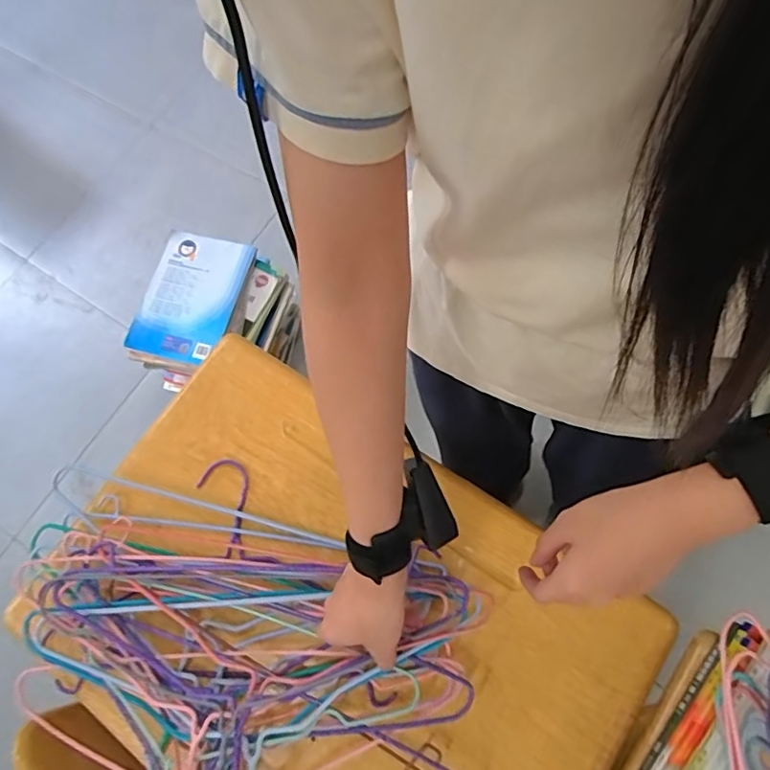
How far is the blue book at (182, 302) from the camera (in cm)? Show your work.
Opposite edges: (221, 239), (163, 366)
Actual size ≈ 30.1 cm
Size in pixels = √((221 - 163)² + (366 - 239)²) = 140 px
Focal length ≈ 550 px
Depth = focal length · actual size / size in pixels = 550 · 30.1 / 140 = 118.2 cm
